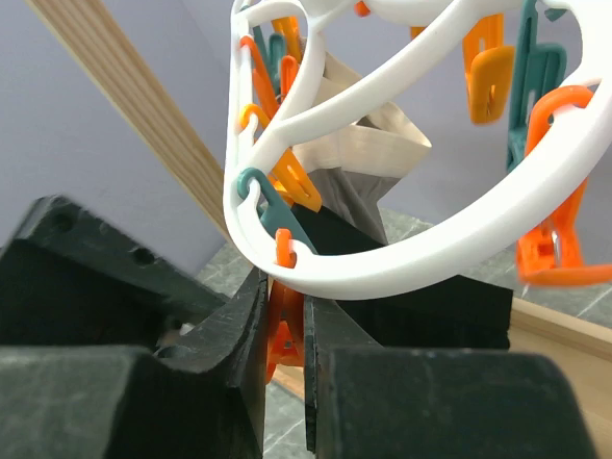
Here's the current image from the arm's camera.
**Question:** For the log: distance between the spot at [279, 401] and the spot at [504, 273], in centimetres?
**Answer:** about 37.2 cm

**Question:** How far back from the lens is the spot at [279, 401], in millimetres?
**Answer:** about 598 mm

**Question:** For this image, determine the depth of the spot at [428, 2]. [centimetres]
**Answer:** about 14.3 cm

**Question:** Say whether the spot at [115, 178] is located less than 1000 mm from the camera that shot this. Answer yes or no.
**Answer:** yes

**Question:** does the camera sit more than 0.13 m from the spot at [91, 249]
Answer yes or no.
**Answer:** yes

